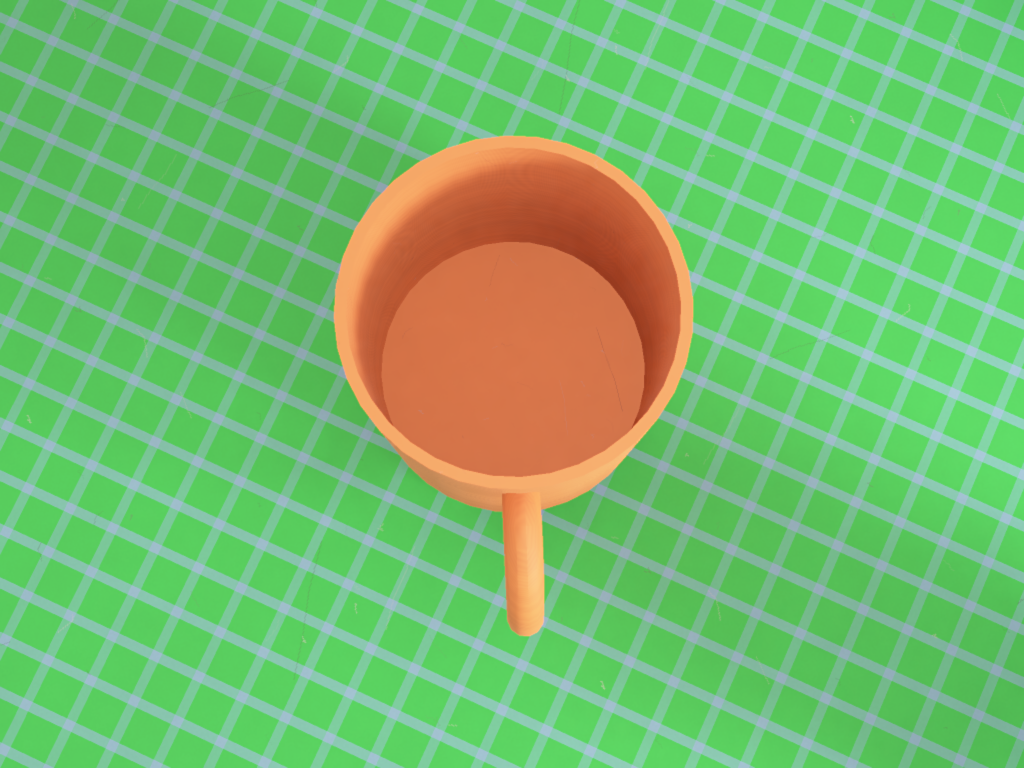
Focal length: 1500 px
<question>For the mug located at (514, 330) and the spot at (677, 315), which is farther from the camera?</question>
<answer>the mug located at (514, 330)</answer>
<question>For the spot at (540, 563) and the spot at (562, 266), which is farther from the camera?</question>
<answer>the spot at (562, 266)</answer>
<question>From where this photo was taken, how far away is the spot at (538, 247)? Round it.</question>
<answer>48 cm</answer>
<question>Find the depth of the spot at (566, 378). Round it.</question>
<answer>47 cm</answer>
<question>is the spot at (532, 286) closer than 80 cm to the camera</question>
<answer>yes</answer>
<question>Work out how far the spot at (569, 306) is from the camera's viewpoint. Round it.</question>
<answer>48 cm</answer>
